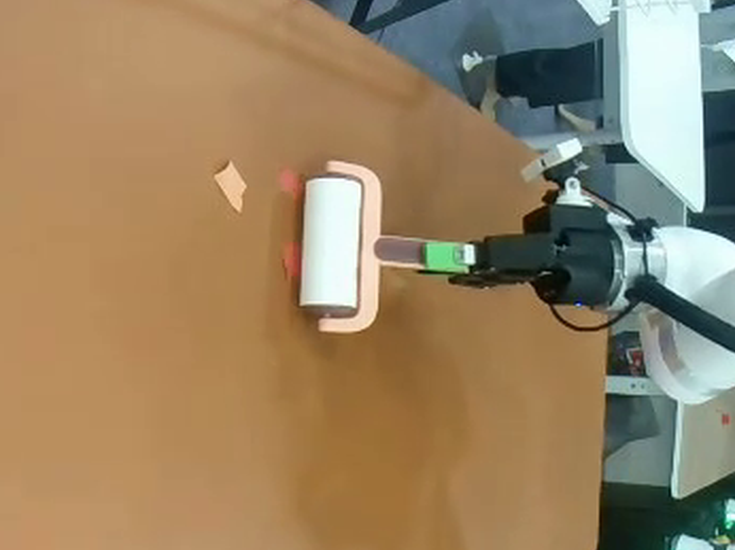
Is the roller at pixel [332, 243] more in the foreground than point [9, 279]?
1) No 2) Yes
1)
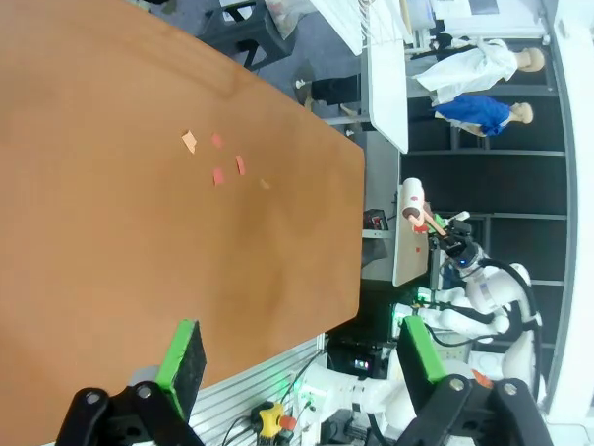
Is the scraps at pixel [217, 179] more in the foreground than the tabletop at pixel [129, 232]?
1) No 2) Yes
1)
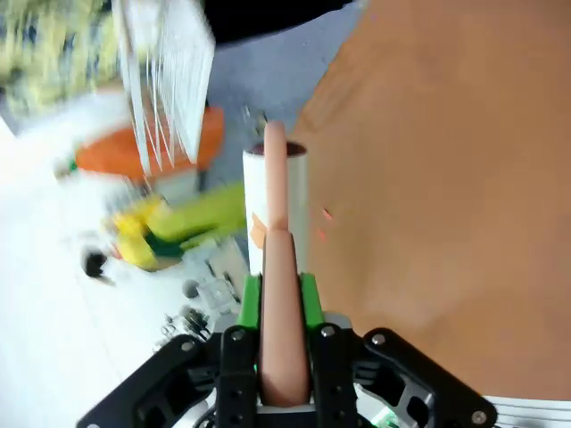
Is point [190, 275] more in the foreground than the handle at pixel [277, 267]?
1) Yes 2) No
2)
